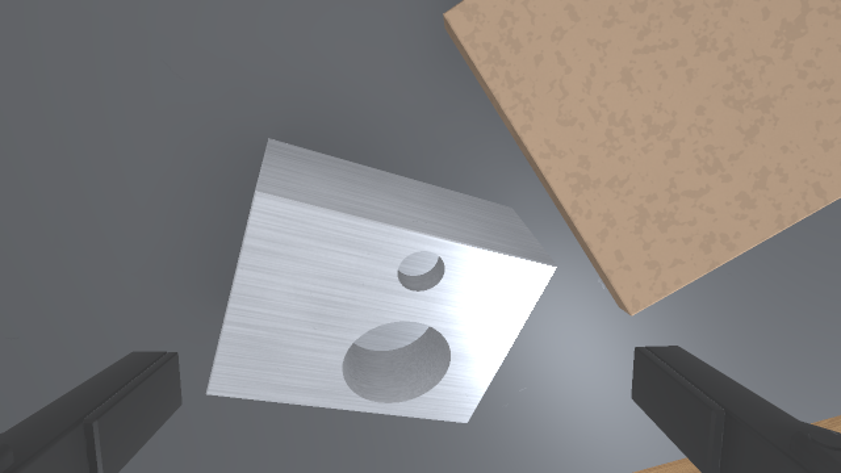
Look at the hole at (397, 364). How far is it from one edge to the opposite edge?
0.042 meters
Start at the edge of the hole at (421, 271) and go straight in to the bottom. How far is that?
0.010 meters
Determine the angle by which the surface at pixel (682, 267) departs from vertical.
60°
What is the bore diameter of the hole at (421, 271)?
0.016 meters
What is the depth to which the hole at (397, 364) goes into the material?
0.030 meters
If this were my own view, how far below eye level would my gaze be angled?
58°
